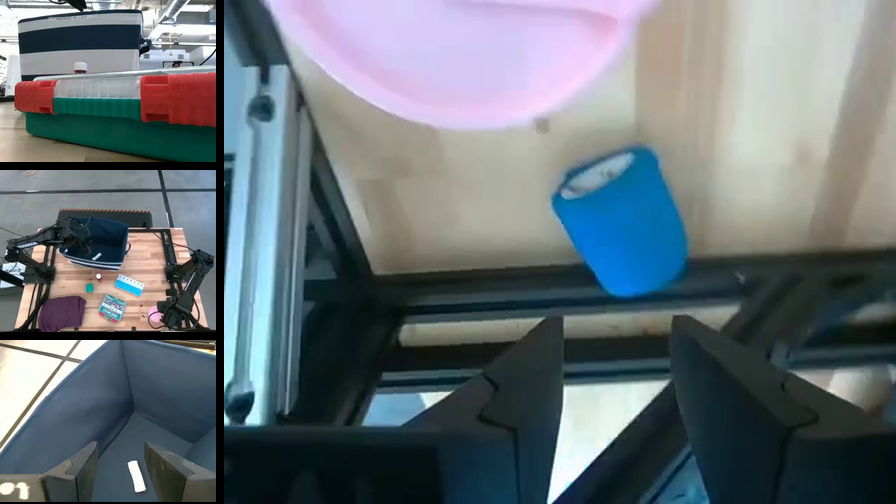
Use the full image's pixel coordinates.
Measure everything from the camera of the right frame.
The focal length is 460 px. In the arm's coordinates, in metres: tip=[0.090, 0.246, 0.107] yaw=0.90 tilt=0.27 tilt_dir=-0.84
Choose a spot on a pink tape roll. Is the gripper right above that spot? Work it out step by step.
Pink tape roll: pixel (461, 56)
Spot straight below the gripper: (610, 137)
Gap right in the picture ≈ -0.039 m
Gap up in the picture ≈ 0.053 m
Picture right, in the arm's axes = (cos(yaw), sin(yaw)) = (cos(0.90), sin(0.90)) = (0.622, 0.783)
Picture up, in the arm's axes = (-sin(yaw), cos(yaw)) = (-0.783, 0.622)
Move = gap right · picture right + gap up · picture up = -0.039 · (0.622, 0.783) + 0.053 · (-0.783, 0.622) = (-0.066, 0.002) m
Goal = tip + move = (0.090, 0.246) + (-0.066, 0.002) = (0.024, 0.248) m
Length of the move = √((-0.066)² + 0.002²) = 0.066 m
Lined up (within 0.02 m)? 0.066 ≥ 0.02, so no
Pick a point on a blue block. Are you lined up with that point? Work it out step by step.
Blue block: pixel (623, 221)
Spot straight below the gripper: (610, 137)
Gap right in the picture ≈ 0.006 m
Gap up in the picture ≈ -0.023 m
Picture right, in the arm's axes = (cos(yaw), sin(yaw)) = (cos(0.90), sin(0.90)) = (0.622, 0.783)
Picture up, in the arm's axes = (-sin(yaw), cos(yaw)) = (-0.783, 0.622)
Move = gap right · picture right + gap up · picture up = 0.006 · (0.622, 0.783) + (-0.023) · (-0.783, 0.622) = (0.022, -0.010) m
Goal = tip + move = (0.090, 0.246) + (0.022, -0.010) = (0.112, 0.236) m
Length of the move = √(0.022² + (-0.010)²) = 0.024 m
Lined up (within 0.02 m)? 0.024 ≥ 0.02, so no
